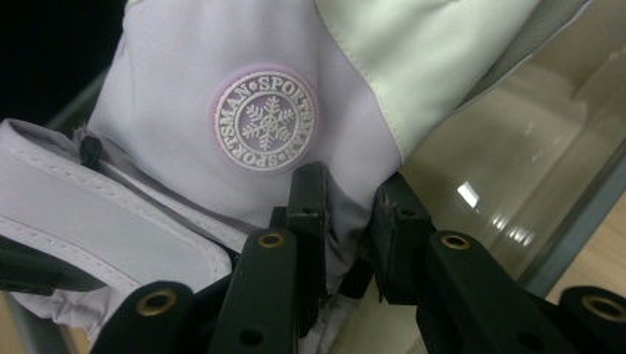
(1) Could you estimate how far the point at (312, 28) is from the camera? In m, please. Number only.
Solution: 0.078
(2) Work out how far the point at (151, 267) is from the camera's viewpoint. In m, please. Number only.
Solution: 0.088
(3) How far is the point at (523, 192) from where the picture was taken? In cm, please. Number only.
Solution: 16.8
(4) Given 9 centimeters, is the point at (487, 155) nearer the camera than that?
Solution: No
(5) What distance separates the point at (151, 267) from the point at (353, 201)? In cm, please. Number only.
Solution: 5.9
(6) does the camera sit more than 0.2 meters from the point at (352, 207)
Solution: No
